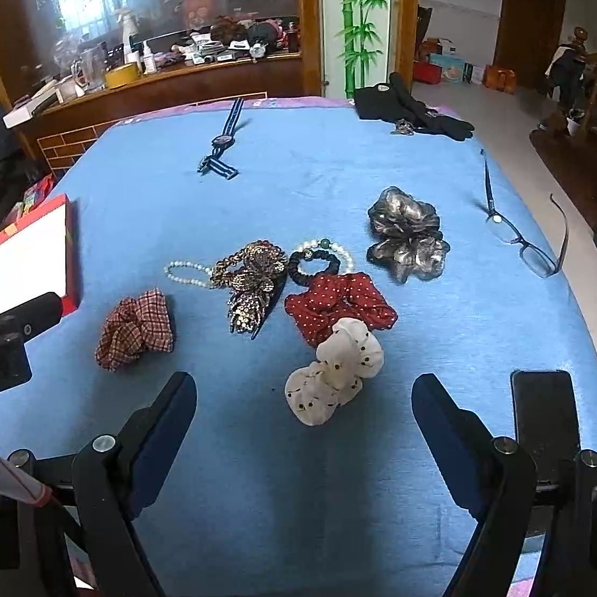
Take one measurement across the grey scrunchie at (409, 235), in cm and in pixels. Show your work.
True span ≈ 10.0 cm
Edges: (367, 219), (445, 260)
Apparent span = √((445 - 367)² + (260 - 219)²) = 88 px
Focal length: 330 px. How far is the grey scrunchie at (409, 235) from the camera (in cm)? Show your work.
Depth = focal length · true span / apparent span = 330 · 10.0 / 88 = 37.5 cm
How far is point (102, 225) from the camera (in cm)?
44.4
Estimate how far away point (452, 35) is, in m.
2.946
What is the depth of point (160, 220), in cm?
43.7
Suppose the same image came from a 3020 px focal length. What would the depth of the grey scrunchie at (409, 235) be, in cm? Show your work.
Depth = focal length · true span / apparent span = 3020 · 10.0 / 88 = 343.2 cm
